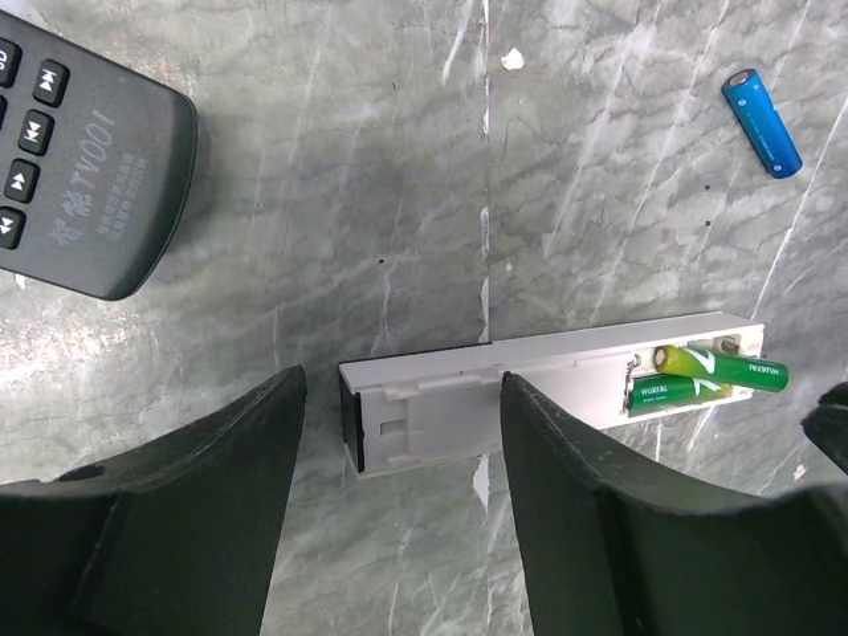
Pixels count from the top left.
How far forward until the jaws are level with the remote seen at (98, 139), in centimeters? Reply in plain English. The approach depth from the fingertips to the remote seen at (98, 139) is about 1.0 cm.
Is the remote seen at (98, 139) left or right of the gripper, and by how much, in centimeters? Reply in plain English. For the fingers to line up with the remote seen at (98, 139), the hand should shift 5.8 cm left.
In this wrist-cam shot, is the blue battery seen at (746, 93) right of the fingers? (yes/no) yes
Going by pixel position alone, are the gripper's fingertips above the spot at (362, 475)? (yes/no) Yes.
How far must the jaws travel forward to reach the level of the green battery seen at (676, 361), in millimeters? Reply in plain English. Along the tool axis, the green battery seen at (676, 361) sits beyond the tool tip by 20 mm.
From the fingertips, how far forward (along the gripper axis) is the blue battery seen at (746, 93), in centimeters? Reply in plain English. Ignoring sideways offset, the blue battery seen at (746, 93) is ahead of the fingertips along the tool axis by 8.7 cm.
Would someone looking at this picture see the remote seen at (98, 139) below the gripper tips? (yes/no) No.
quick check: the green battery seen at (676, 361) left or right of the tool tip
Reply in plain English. Horizontally, the green battery seen at (676, 361) is offset from the gripper to the right.
